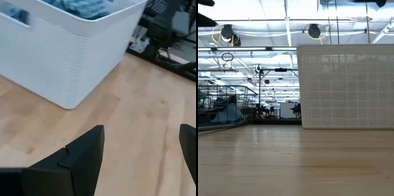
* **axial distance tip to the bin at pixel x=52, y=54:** 23 centimeters
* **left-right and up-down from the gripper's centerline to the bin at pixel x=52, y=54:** left by 14 centimeters and up by 2 centimeters
